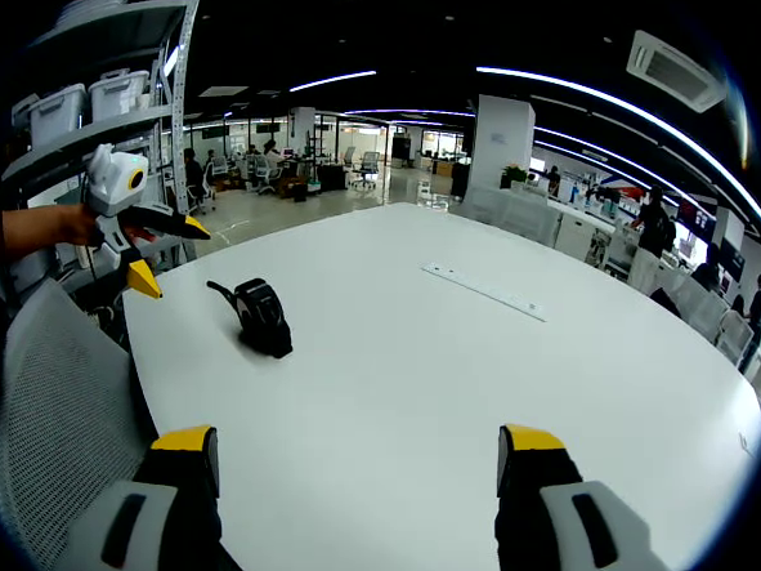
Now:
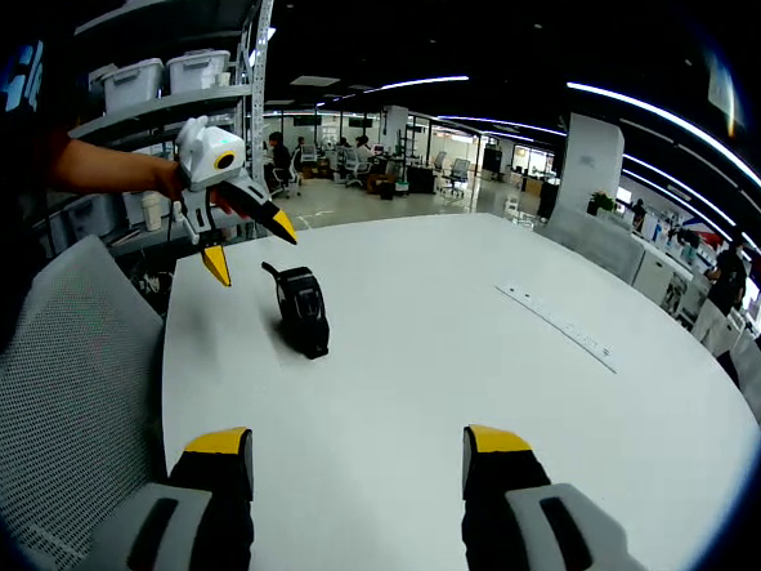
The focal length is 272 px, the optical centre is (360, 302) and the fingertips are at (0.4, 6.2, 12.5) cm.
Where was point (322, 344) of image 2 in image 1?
[286, 344]
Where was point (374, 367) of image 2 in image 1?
[335, 356]
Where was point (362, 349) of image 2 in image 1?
[322, 345]
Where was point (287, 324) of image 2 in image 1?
[249, 332]
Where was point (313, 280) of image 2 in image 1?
[269, 288]
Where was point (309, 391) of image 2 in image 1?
[285, 386]
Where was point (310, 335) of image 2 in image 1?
[274, 338]
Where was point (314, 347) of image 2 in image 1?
[280, 347]
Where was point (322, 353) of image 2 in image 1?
[288, 351]
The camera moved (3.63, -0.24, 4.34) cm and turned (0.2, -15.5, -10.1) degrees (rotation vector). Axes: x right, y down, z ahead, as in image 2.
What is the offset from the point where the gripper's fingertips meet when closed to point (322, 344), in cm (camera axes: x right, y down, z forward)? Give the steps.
Same point in image 1: (286, 344)
Lens distortion: too large to triangulate
Estimated depth ≈ 32.1 cm
Right of the camera = (x − centre x) × depth / focal length = (322 − 360) × 32.1 / 272 = -4.5 cm
Down from the camera = (y − centre y) × depth / focal length = (344 − 302) × 32.1 / 272 = 5.0 cm
From the fingertips = (right, down, depth) − fingertips = (-4.5, 5.0, 32.1) − (0.4, 6.2, 12.5) = (-4.9, -1.2, 19.6) cm
If I closed now, would that point be between the fingertips? no
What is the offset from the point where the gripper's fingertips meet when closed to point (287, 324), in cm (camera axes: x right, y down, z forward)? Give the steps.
Same point in image 1: (249, 332)
Lens distortion: too large to triangulate
Estimated depth ≈ 34.4 cm
Right of the camera ≈ -9.4 cm
Down from the camera ≈ 2.9 cm
From the fingertips = (right, down, depth) − fingertips = (-9.4, 2.9, 34.4) − (0.4, 6.2, 12.5) = (-9.8, -3.3, 21.9) cm
If I closed now, would that point be between the fingertips? no
